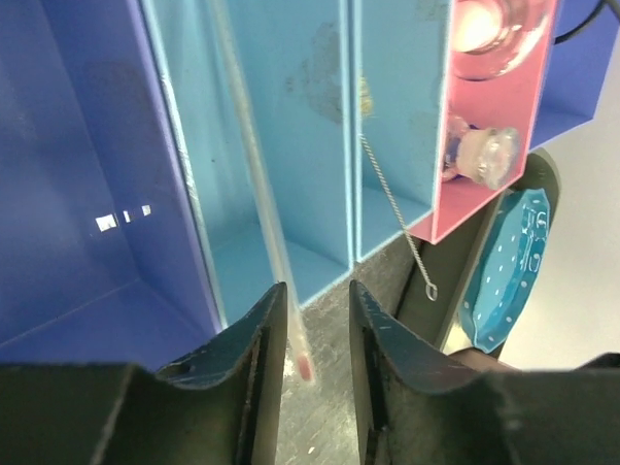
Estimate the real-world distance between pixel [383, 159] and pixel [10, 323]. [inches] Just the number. 7.9
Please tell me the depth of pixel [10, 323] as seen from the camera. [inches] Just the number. 6.2
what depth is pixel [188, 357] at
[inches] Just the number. 3.1
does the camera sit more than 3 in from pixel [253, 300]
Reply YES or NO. YES.
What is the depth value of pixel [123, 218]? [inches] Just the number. 6.7
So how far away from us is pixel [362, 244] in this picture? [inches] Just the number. 8.0
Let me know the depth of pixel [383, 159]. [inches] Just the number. 9.7
